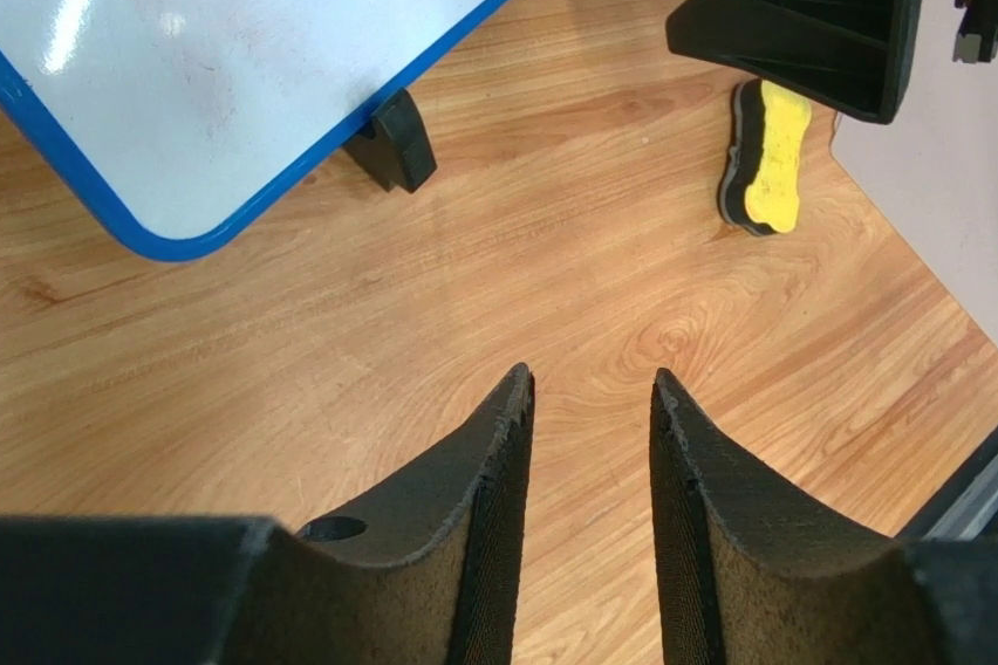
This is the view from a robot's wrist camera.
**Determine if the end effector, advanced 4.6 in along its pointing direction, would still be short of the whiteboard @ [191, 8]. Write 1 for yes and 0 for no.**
0

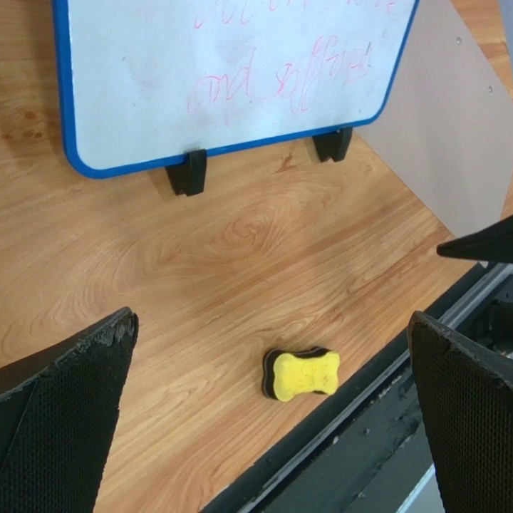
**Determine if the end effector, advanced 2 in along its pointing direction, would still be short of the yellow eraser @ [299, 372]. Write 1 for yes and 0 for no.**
1

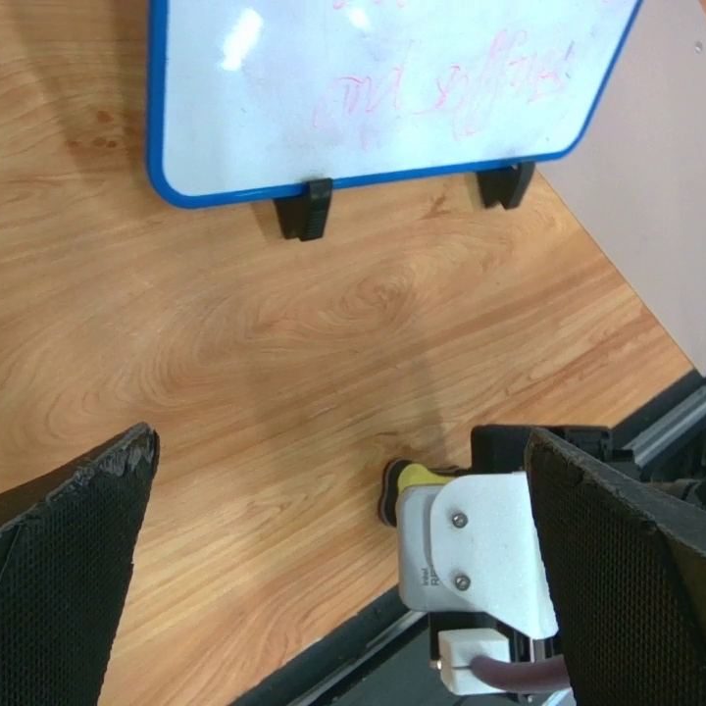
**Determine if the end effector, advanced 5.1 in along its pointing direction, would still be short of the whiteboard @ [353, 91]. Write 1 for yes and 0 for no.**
1

